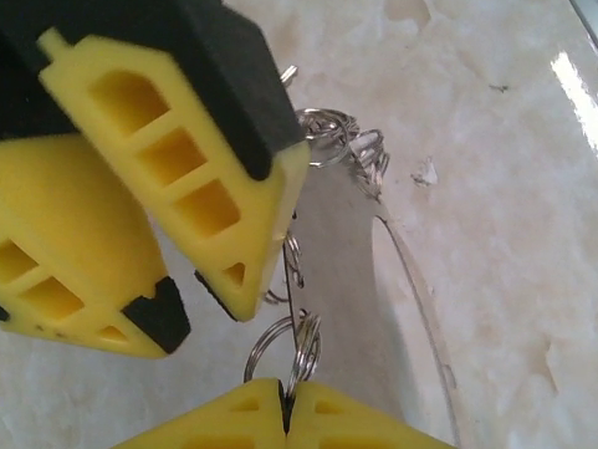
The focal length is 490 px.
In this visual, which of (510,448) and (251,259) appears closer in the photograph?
(251,259)

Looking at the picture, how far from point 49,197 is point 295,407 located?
63mm

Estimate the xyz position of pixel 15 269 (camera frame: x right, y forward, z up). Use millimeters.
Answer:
(-58, 97, -9)

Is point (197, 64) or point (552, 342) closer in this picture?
point (197, 64)

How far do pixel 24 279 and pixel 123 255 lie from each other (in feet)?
0.07

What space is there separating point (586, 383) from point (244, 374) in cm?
16.8

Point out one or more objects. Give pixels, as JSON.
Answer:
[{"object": "keyring", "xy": [299, 348]}]

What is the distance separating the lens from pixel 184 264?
0.31m

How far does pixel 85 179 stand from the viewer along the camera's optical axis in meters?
0.11

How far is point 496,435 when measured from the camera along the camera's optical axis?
9.20 inches

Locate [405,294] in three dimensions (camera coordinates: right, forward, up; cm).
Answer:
(5.7, 26.2, -3.7)

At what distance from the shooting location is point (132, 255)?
0.368ft

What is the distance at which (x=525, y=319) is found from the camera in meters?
0.24

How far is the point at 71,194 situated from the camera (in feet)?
0.34

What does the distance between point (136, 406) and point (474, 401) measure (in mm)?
201

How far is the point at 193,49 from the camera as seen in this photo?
0.07 metres

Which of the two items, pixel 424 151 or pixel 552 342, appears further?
pixel 424 151

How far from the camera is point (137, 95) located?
0.08m
